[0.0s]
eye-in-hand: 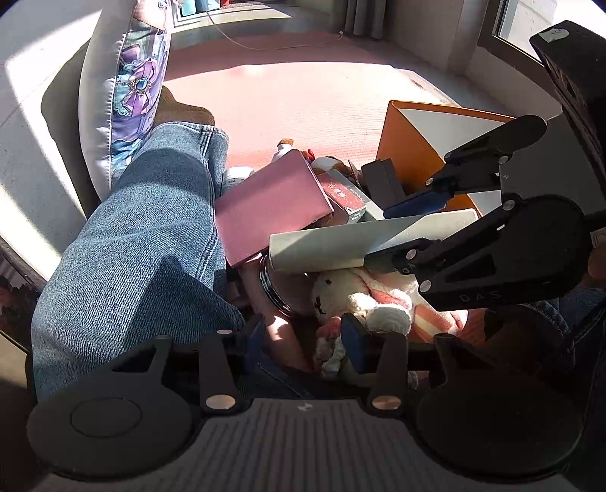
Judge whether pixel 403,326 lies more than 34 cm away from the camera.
no
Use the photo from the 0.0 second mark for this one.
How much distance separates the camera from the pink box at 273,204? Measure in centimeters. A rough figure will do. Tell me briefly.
Estimated at 24 cm.
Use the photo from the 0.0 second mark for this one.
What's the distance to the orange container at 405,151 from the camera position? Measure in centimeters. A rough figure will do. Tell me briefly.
Around 30 cm.
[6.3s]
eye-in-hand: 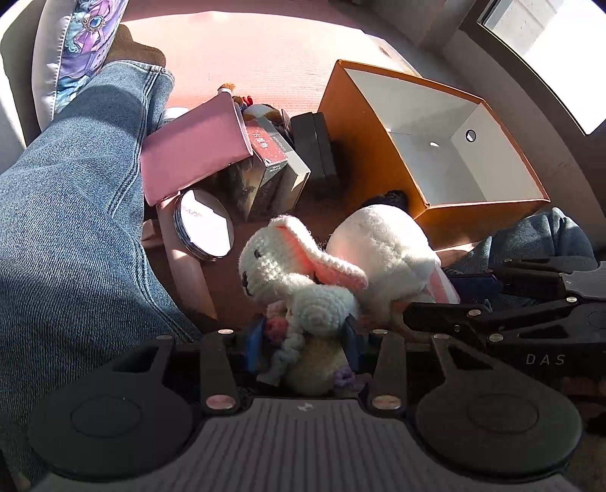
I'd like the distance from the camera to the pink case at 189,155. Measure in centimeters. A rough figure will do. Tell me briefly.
Depth: 21 cm.
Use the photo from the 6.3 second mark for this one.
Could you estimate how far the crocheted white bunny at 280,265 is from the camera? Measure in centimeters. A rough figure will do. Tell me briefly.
Estimated at 16 cm.
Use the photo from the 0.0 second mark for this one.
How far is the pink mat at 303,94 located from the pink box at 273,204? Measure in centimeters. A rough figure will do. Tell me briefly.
I'd say 42 cm.
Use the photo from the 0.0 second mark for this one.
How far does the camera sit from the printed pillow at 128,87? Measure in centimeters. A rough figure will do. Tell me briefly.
The printed pillow at 128,87 sits about 22 cm away.
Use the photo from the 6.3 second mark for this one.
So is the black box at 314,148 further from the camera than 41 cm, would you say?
no
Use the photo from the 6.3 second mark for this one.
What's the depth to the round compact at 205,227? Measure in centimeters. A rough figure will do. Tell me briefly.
Maybe 24 cm.
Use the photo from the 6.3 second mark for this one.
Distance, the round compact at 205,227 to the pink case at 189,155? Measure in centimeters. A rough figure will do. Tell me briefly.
6 cm
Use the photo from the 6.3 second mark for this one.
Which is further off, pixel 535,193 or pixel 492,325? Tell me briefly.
pixel 535,193
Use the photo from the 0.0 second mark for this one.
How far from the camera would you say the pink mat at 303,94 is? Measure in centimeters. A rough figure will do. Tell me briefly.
About 53 cm.
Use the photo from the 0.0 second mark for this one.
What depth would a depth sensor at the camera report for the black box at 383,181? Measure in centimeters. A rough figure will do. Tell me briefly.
Its depth is about 27 cm.
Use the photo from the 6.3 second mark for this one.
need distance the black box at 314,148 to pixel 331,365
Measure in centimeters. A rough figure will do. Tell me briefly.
Somewhere around 20 cm.
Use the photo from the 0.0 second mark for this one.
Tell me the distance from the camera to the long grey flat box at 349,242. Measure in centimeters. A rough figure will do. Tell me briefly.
19 cm.
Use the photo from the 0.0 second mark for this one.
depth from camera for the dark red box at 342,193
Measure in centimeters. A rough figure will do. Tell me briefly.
It's 25 cm away.
